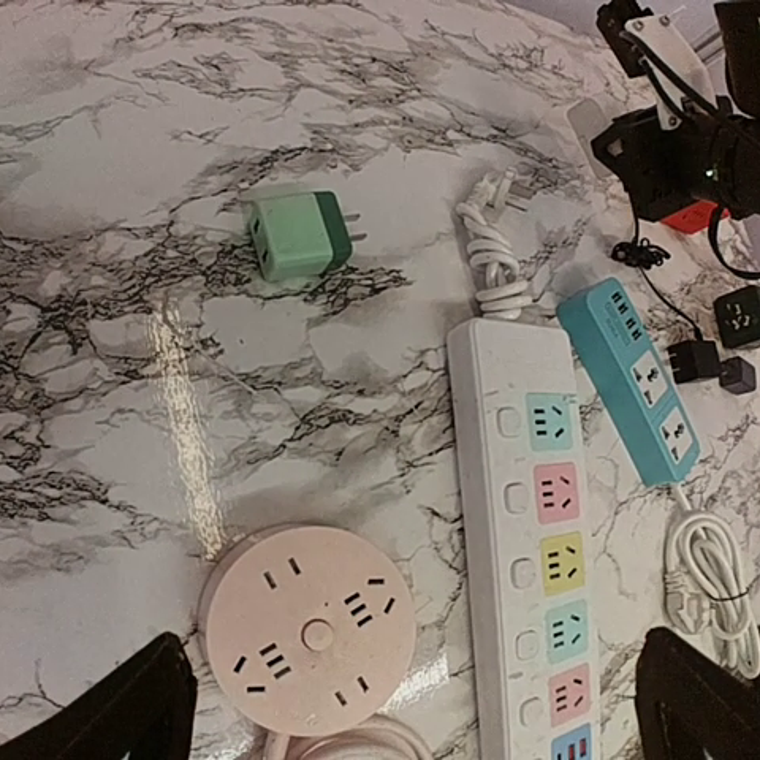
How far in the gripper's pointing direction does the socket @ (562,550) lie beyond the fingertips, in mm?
165 mm
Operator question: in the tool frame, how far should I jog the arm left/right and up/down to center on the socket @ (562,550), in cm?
8.7 cm to the right; 11.8 cm down
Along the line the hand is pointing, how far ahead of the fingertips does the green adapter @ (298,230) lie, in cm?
20.9 cm
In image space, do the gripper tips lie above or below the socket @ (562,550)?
Below
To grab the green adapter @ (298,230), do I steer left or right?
Left
